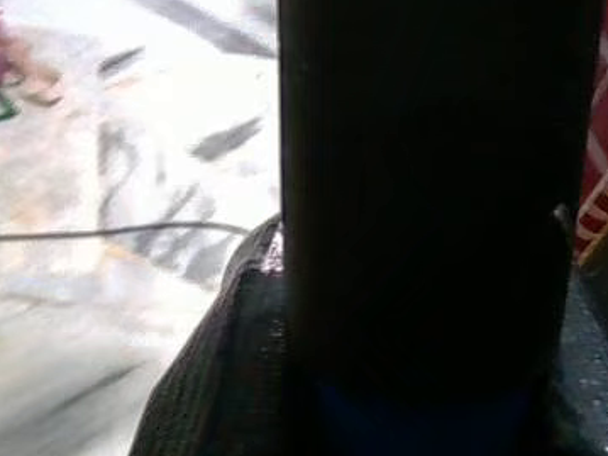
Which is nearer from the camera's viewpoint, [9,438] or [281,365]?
[281,365]

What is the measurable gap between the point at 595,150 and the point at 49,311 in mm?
723

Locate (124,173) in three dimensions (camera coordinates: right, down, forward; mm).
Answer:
(-282, -86, 1094)

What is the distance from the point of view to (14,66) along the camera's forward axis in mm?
1148

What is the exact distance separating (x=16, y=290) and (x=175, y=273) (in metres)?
0.207

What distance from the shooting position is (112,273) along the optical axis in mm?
967

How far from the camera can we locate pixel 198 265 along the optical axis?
1.007 metres

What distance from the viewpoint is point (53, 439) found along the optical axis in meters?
0.819

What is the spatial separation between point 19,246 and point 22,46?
1.312 ft

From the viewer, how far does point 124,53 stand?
1.298 meters

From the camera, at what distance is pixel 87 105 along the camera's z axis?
1179mm

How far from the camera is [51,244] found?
97.8cm

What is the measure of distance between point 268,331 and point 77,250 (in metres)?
0.969

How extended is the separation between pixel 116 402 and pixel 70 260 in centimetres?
22.2

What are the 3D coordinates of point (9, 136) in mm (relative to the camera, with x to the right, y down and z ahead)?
(-463, -145, 1094)

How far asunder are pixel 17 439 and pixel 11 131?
1.674 feet

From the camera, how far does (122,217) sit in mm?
1034

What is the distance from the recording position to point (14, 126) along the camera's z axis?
1.113m

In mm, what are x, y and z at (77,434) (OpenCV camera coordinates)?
(-264, 241, 827)
